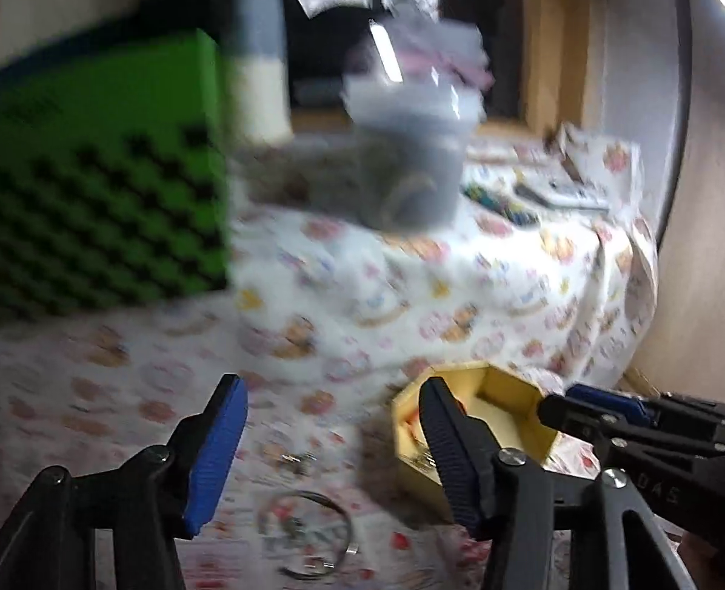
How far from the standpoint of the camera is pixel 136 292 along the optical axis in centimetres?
17.4

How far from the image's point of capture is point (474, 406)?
305 mm

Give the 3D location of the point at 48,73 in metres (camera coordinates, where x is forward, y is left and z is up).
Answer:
(0.096, 0.134, 0.097)

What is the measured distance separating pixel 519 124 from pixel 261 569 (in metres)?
0.51

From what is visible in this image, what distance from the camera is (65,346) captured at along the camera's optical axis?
0.20 metres

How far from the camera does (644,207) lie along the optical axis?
1.071 ft

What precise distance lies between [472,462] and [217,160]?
0.510ft

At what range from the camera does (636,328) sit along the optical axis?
358mm

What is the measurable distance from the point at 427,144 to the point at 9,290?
274 millimetres

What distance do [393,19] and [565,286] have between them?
33.7 centimetres

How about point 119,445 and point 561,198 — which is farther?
point 561,198

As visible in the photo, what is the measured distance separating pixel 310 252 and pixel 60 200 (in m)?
0.15

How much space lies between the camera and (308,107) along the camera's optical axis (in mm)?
350

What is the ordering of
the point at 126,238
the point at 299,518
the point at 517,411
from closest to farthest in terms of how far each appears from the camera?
the point at 126,238, the point at 299,518, the point at 517,411

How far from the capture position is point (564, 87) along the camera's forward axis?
0.36 metres

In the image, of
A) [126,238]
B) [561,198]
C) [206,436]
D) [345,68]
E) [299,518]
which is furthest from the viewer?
[345,68]

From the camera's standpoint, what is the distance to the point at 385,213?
25.0 cm

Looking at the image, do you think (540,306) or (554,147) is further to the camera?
(554,147)

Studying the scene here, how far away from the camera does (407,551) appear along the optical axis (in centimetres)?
20.1

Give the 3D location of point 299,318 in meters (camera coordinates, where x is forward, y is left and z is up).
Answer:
(0.242, 0.041, -0.015)

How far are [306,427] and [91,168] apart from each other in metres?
0.24

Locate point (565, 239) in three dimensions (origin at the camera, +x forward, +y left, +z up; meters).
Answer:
(0.279, -0.172, 0.045)

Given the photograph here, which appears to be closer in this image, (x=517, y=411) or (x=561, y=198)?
(x=517, y=411)
